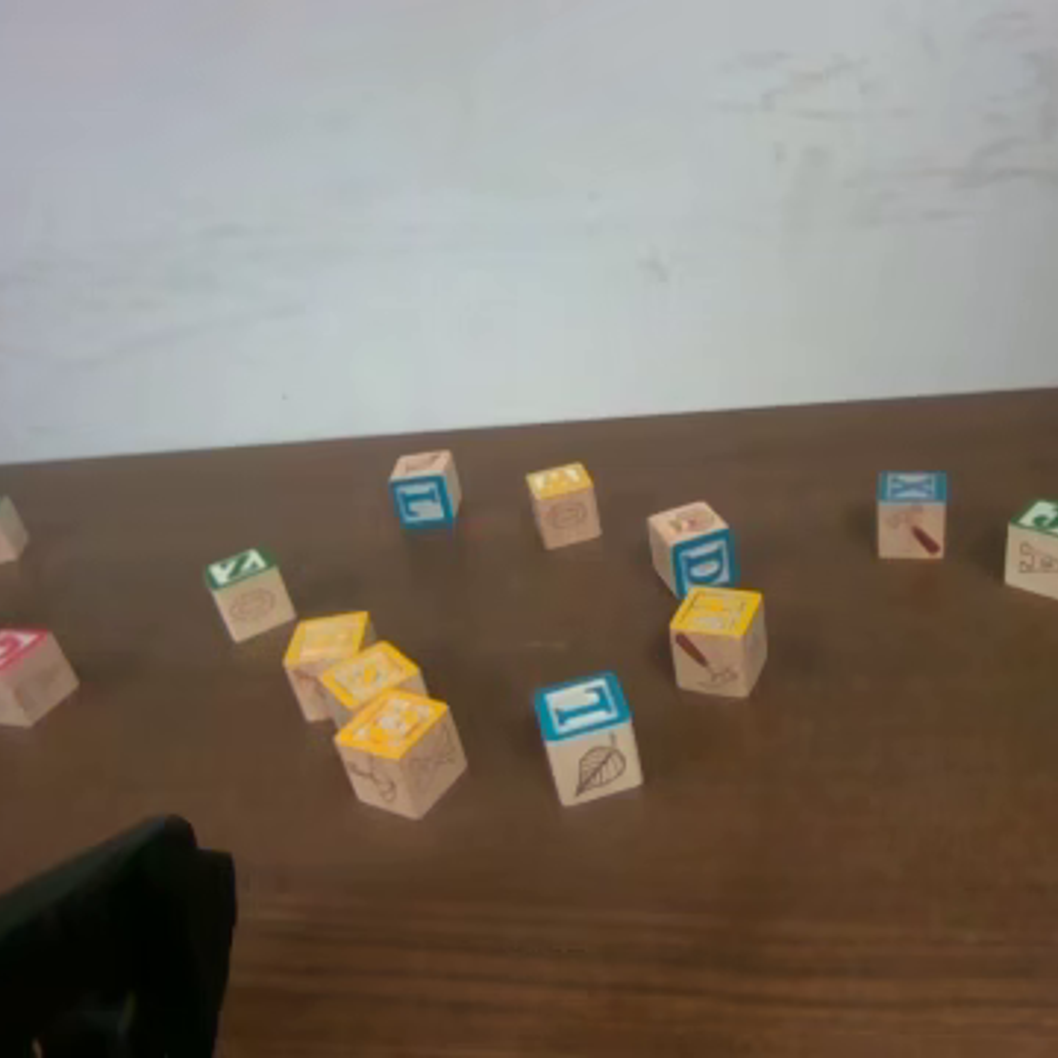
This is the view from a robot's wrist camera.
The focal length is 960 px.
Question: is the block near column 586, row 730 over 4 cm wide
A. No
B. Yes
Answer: A

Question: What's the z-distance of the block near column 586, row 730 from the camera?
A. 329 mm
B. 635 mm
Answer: A

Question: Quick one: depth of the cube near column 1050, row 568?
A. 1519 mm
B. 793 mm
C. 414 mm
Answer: C

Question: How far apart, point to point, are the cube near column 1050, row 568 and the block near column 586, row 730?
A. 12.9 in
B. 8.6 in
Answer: B

